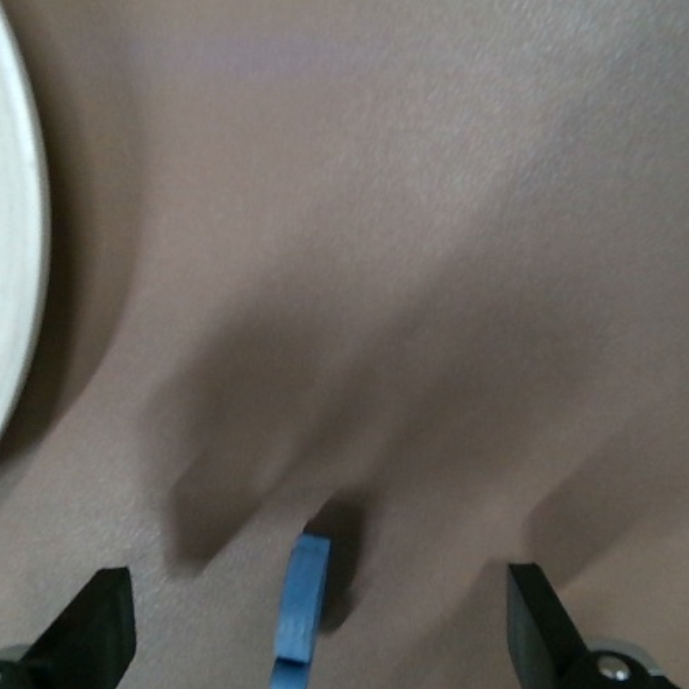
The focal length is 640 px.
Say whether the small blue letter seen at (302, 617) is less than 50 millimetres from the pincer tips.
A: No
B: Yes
B: Yes

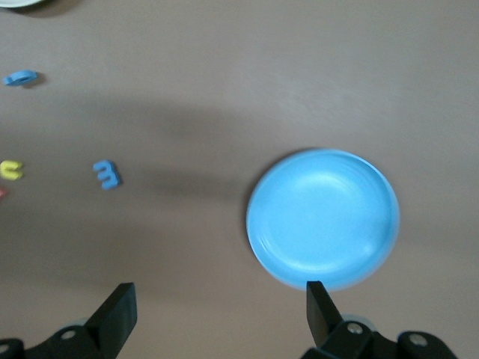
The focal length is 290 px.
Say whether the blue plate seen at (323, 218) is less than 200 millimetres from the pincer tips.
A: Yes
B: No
B: No

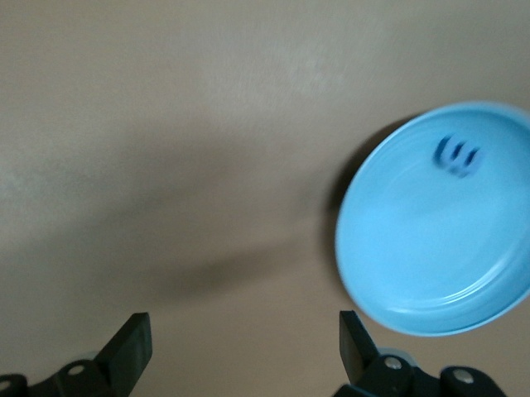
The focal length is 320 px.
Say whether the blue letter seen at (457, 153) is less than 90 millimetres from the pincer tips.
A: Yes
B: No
B: No

